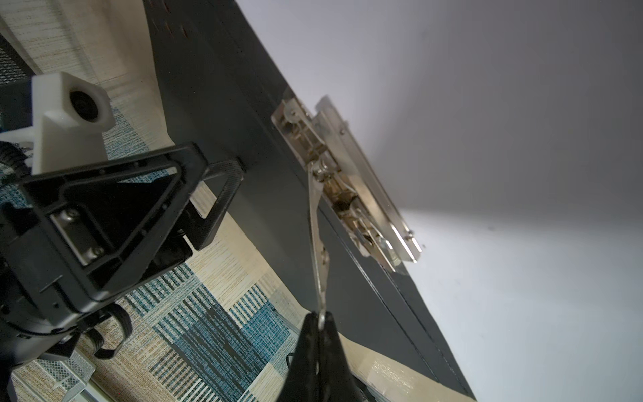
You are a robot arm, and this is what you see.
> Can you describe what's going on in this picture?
A gripper's dark tips are near a thin metal piece attached to a shiny metal mechanism, which is mounted along the edge of a dark grey panel beside a large pale surface. On the left there is a black frame-like device with a white part holding a dark round lens-like opening. A patterned carpet or rug in blue, beige and dark tones lies below.
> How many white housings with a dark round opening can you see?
There is one, in the upper left.
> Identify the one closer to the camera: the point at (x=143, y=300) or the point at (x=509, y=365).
point at (x=509, y=365)
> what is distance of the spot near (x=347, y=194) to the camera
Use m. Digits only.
0.111
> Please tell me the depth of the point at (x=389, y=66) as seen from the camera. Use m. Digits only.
0.057
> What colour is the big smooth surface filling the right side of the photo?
It is a pale greyish white.
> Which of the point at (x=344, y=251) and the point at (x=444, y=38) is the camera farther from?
point at (x=344, y=251)
